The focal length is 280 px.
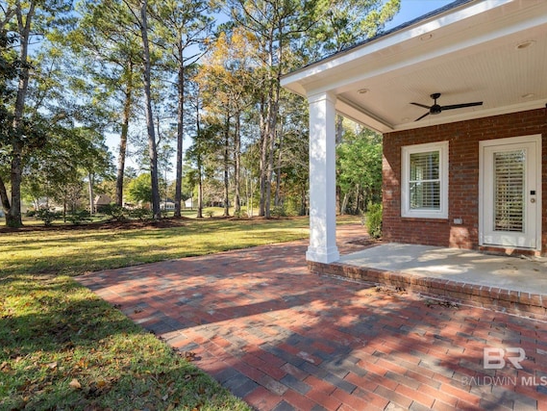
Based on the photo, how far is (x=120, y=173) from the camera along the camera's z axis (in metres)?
16.1

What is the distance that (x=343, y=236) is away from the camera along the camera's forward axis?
810 centimetres

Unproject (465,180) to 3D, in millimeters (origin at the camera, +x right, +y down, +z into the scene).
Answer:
(3532, -459, 5237)

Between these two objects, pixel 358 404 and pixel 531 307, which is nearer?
pixel 358 404

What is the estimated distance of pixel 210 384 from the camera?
1756 mm

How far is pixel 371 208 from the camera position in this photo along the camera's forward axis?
7.74 m

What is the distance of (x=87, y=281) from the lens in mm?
4021

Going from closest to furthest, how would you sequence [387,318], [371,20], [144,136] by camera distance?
[387,318]
[371,20]
[144,136]

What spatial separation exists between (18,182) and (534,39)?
14.5 m

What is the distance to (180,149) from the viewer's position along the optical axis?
15934 mm

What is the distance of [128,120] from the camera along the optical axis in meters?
17.2

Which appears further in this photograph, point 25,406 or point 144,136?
point 144,136

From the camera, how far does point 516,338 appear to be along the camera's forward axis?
2.27 m

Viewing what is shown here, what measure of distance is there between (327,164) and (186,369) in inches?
121

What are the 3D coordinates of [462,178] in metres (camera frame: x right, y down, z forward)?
(3.50, -0.50, 5.27)

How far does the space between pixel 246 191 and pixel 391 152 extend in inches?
788

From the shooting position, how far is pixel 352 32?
13.5m

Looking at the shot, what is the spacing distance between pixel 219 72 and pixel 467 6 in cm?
1497

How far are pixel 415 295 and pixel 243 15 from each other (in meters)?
15.1

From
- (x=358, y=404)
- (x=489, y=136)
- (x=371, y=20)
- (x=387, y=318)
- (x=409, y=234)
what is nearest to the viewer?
(x=358, y=404)

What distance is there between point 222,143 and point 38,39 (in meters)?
10.8

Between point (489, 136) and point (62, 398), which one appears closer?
point (62, 398)

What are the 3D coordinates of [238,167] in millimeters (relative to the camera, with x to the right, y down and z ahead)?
(-2472, -2673, 20253)
